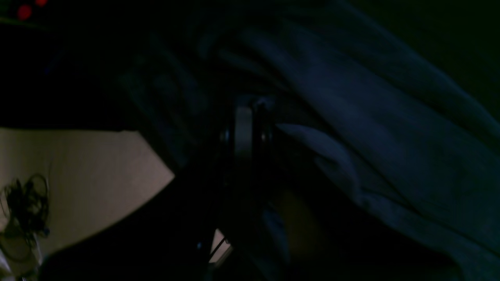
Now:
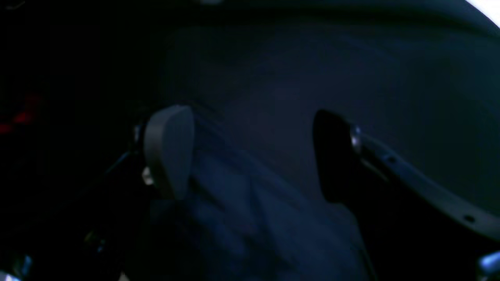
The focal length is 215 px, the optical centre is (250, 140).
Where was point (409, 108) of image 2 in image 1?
out of view
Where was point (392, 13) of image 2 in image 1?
out of view
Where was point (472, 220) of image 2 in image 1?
on the gripper
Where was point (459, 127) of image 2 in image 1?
out of view
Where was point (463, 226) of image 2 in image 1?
on the gripper
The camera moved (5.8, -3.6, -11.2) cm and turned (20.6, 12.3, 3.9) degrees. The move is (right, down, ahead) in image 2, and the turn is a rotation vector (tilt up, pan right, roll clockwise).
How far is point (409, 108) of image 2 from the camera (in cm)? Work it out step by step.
Same point in image 1: out of view, so can't triangulate
Estimated depth: about 28.7 cm
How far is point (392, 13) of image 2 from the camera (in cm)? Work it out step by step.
Same point in image 1: out of view, so can't triangulate
Estimated depth: about 32.2 cm
